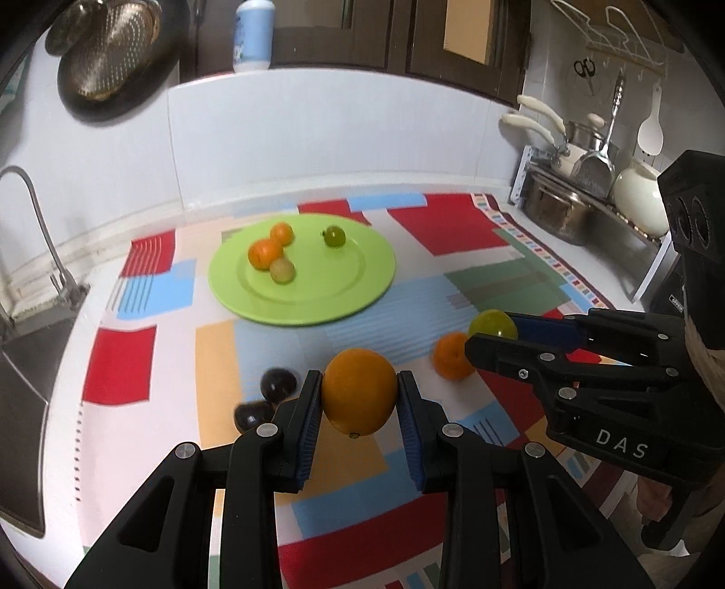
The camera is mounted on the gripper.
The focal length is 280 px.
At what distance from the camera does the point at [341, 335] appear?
about 0.256 m
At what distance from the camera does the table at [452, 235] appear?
about 0.424 m
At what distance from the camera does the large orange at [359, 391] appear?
about 0.101 m
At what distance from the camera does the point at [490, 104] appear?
about 0.418 m
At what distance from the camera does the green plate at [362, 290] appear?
about 0.285 m
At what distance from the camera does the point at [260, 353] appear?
about 0.234 m
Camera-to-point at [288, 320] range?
about 0.241 m
